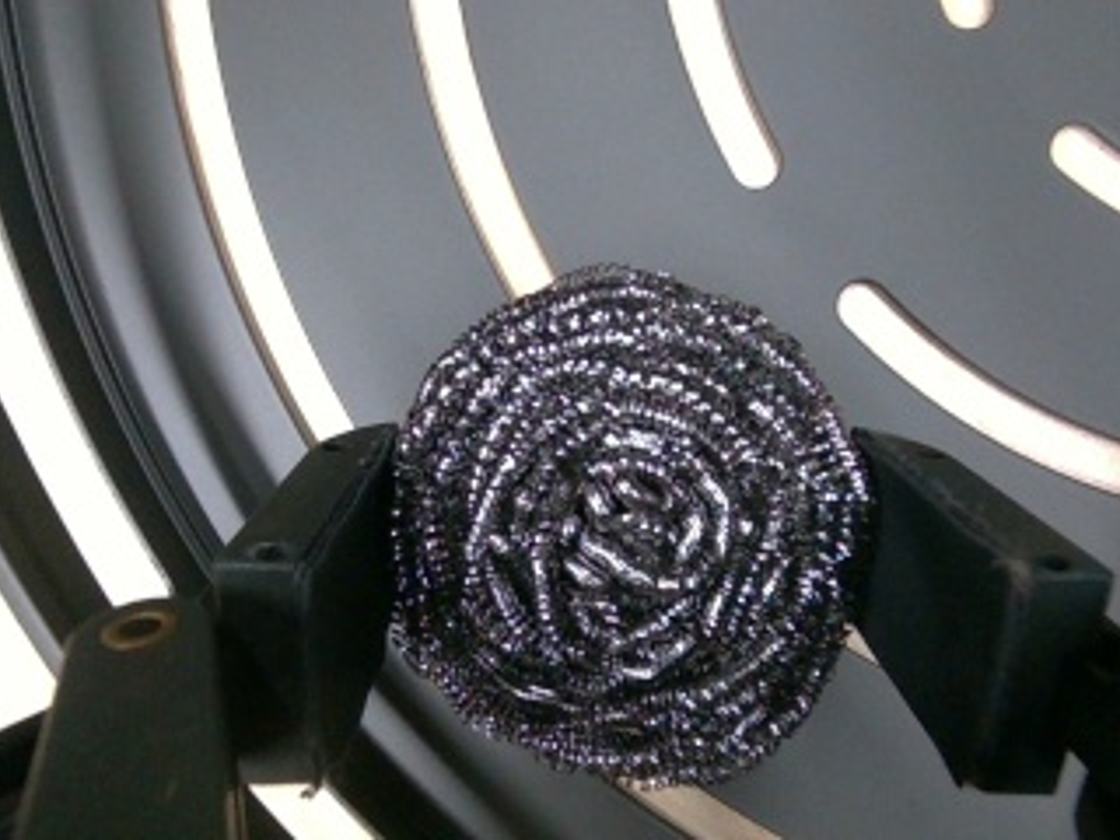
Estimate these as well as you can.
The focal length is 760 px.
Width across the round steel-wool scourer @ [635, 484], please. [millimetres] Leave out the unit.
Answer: 50
